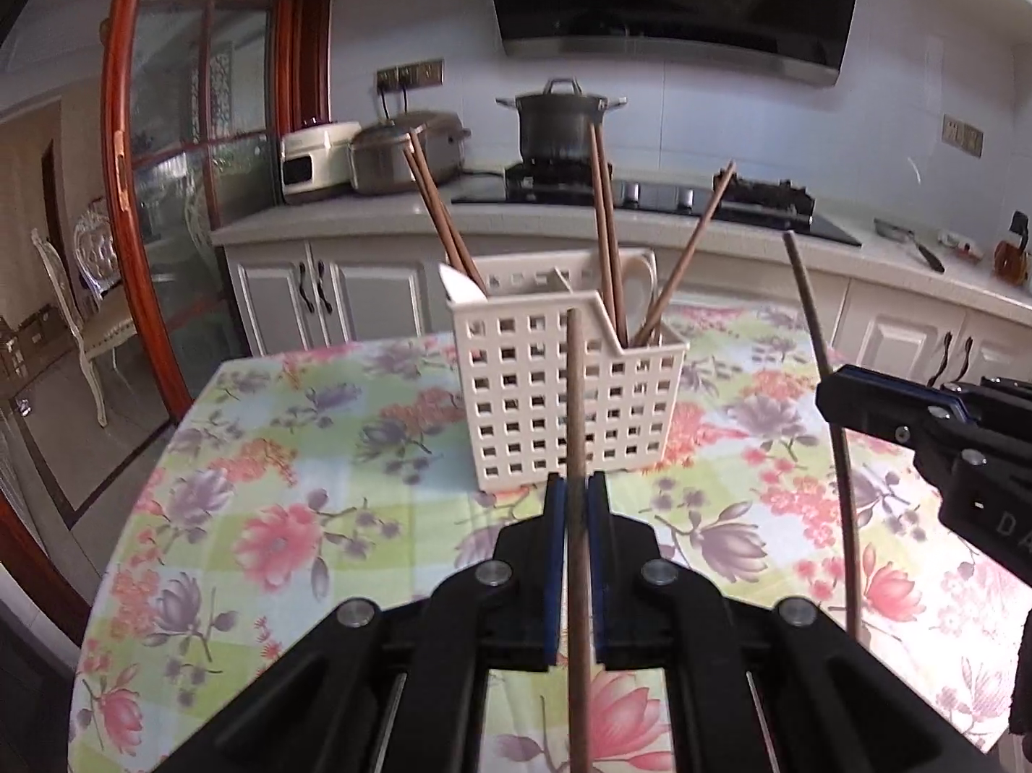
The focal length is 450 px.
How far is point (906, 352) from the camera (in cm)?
70.9
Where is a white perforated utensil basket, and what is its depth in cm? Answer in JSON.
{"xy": [512, 337], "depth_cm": 24.9}
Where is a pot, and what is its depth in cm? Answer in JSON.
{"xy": [552, 118], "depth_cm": 83.1}
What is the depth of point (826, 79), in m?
0.840
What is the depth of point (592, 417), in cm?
29.9
